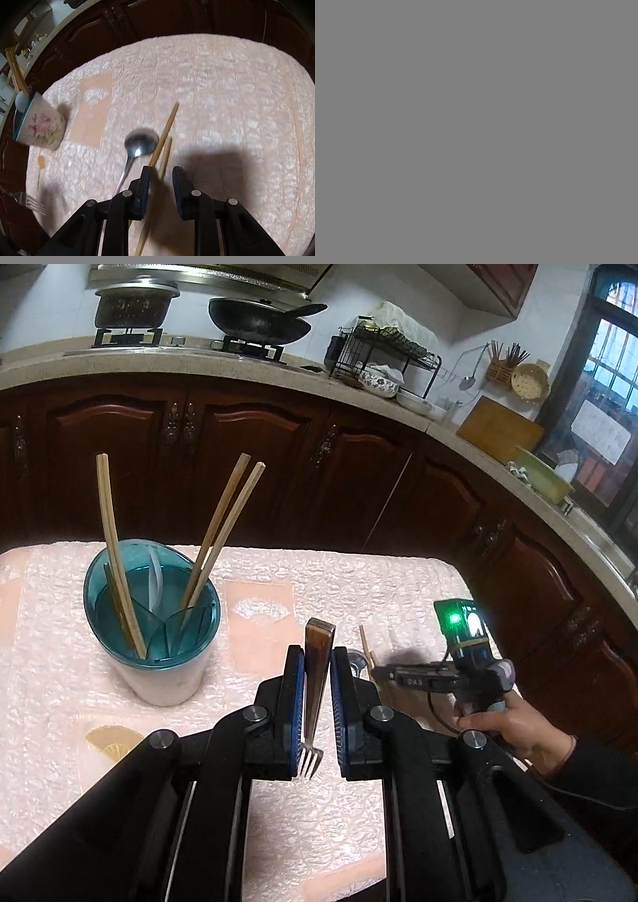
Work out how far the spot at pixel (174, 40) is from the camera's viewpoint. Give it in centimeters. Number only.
13.8
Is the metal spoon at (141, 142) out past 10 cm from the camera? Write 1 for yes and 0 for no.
1
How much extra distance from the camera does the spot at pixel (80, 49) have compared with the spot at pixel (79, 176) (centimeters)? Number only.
28.3
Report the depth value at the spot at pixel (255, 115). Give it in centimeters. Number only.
11.2
